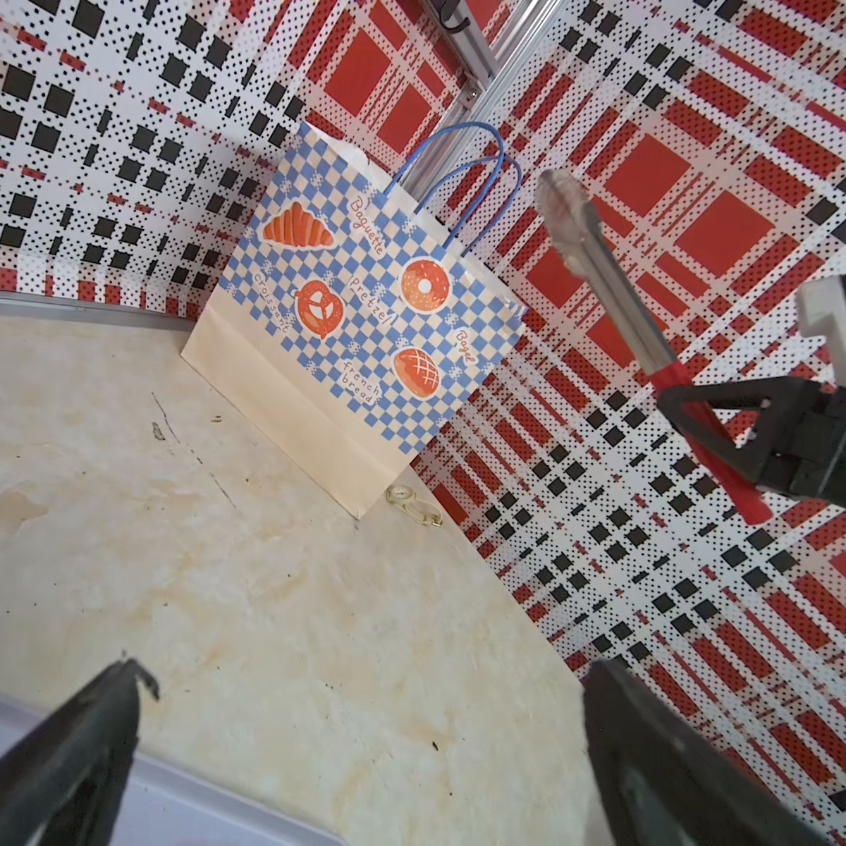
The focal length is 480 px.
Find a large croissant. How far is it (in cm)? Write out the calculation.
Pixel: (298, 230)
Edge pixels: (266, 224), (323, 224)
Size in pixels = 323 - 266 = 57 px
Actual size: about 5.8 cm
Distance = focal length * actual size / size in pixels = 480 * 5.8 / 57 = 48.8 cm
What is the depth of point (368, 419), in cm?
50.4
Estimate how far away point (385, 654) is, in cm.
44.5
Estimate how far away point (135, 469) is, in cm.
41.0
